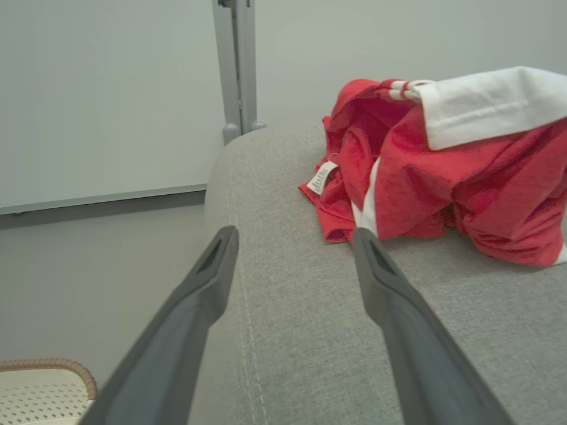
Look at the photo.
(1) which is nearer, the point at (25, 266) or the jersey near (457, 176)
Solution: The jersey near (457, 176) is closest.
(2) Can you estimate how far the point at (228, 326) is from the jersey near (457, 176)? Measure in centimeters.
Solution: About 18.5 cm apart.
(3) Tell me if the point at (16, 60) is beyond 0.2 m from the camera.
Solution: Yes.
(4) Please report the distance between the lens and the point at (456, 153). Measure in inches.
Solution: Estimated at 6.7 in.
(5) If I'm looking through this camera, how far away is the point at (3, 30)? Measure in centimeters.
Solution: Roughly 46.9 cm.
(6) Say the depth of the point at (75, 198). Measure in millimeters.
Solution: It's about 696 mm away.
